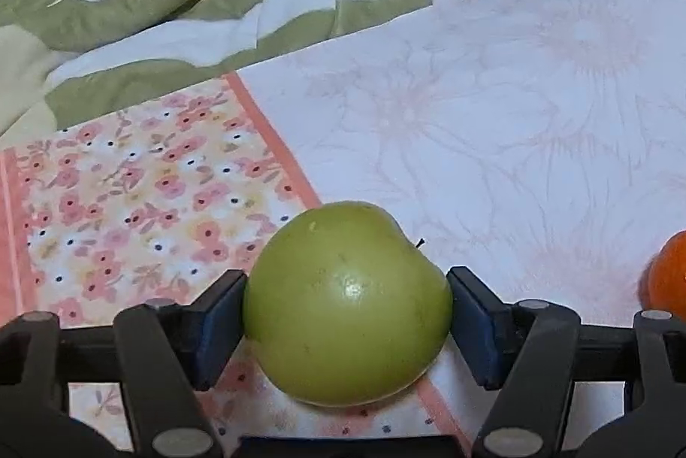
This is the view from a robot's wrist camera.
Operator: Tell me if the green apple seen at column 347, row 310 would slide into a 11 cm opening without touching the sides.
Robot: yes
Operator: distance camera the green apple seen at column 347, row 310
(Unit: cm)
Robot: about 12.3 cm
